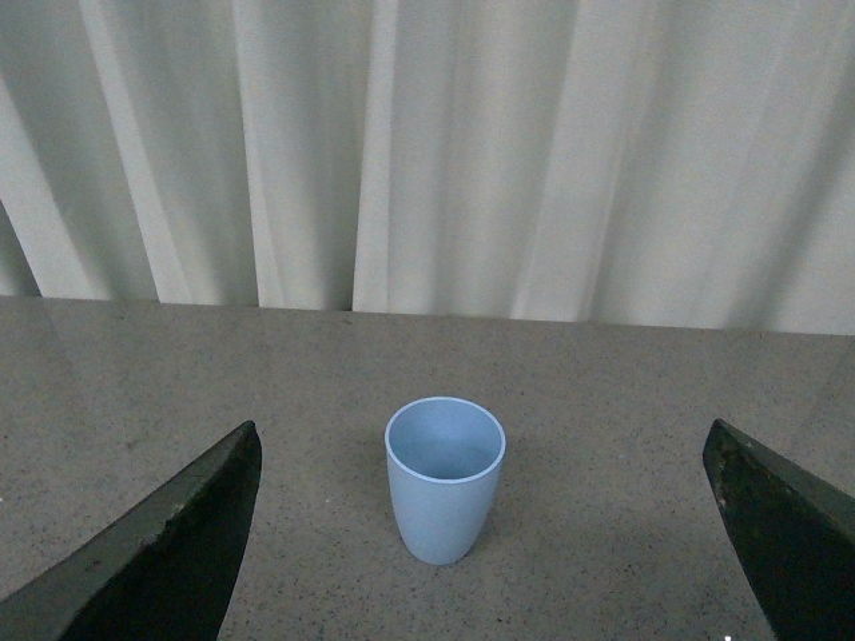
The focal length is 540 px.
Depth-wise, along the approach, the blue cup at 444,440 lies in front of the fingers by 22.1 centimetres.
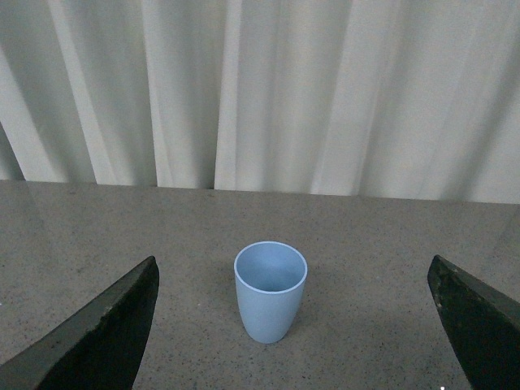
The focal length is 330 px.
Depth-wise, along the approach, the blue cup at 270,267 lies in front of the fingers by 22.1 centimetres.
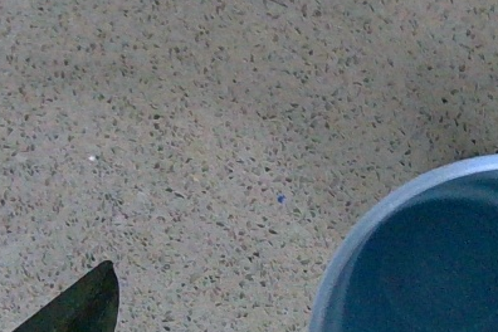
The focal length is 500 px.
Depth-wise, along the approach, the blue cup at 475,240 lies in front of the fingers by 7.0 centimetres.
